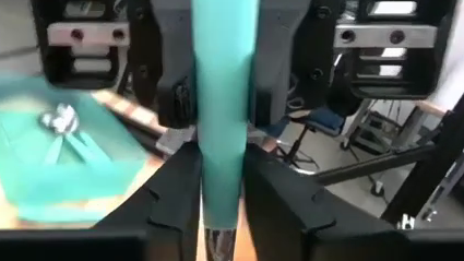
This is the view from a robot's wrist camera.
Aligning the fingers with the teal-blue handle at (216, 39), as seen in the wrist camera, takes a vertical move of 40 mm up.
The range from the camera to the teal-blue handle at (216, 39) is 82 mm.
